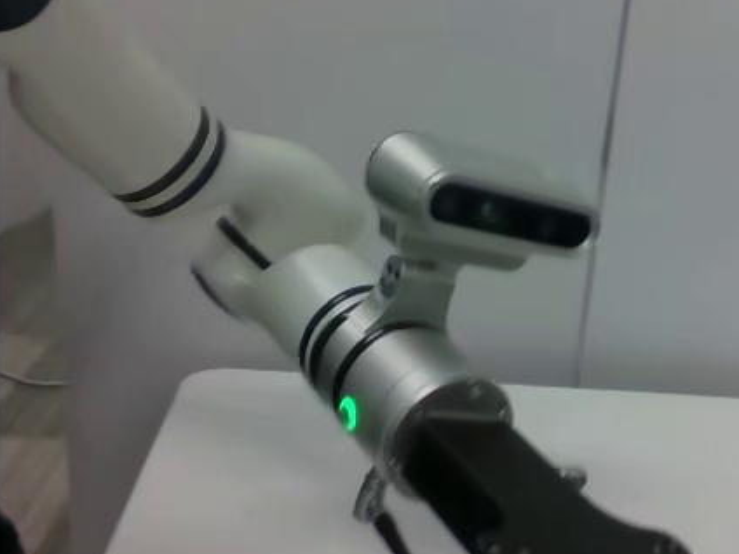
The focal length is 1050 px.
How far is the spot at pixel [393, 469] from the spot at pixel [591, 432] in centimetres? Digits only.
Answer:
32.0
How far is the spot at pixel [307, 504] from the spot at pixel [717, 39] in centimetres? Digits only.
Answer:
42.5
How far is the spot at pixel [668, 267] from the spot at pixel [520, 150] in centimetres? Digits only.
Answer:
14.8
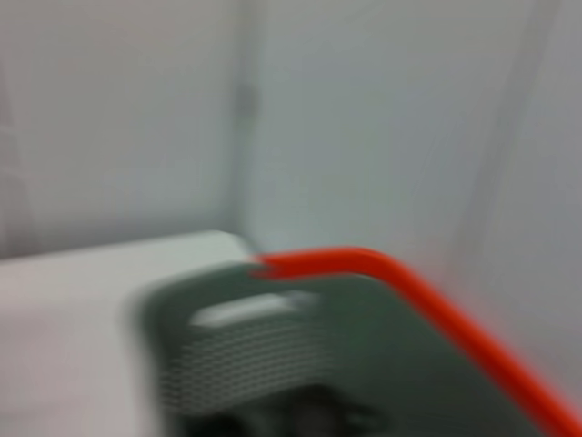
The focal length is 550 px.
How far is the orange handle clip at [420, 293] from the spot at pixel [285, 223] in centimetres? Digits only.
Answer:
27.8
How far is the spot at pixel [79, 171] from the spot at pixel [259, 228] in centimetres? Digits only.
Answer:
25.2
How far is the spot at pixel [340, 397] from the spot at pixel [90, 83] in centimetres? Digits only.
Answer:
46.3
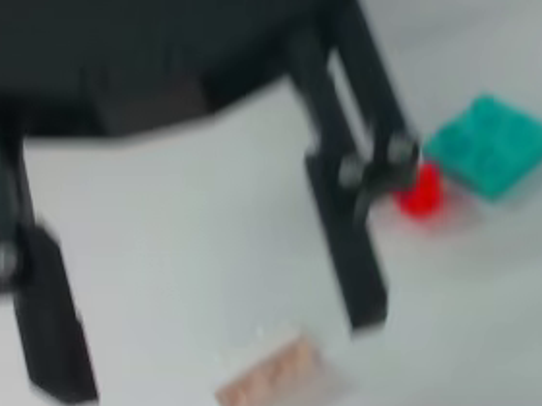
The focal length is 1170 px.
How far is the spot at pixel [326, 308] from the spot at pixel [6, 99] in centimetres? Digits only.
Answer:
15.9
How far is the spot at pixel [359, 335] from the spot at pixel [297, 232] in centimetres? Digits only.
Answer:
5.3
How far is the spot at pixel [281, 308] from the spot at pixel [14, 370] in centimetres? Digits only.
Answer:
9.0
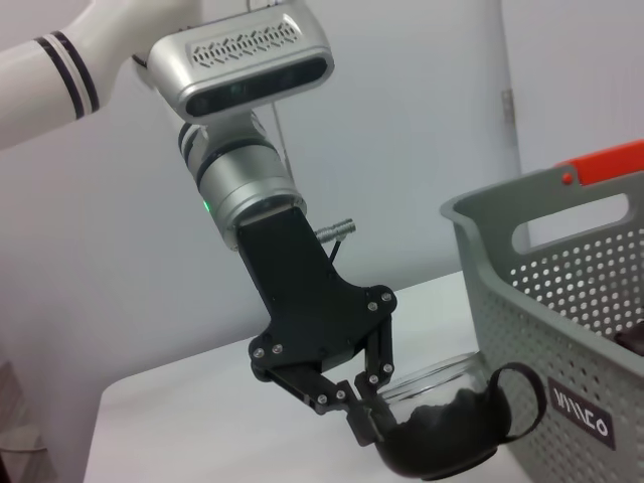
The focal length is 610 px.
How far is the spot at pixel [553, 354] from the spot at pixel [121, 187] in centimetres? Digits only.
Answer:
57.2
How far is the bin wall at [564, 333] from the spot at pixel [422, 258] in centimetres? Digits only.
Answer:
55.3
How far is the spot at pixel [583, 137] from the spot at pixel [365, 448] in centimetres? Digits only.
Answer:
43.2
